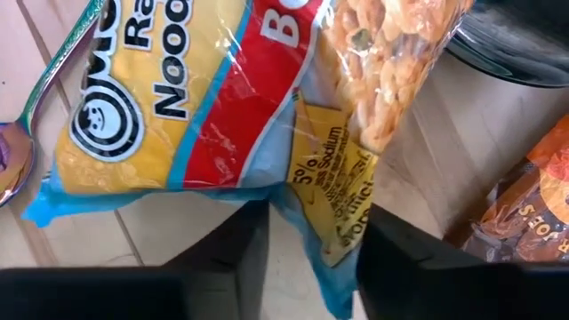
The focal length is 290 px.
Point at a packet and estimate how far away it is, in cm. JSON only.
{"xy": [247, 97], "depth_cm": 7.0}
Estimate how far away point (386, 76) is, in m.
0.07
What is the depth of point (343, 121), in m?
0.07
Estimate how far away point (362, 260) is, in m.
0.09
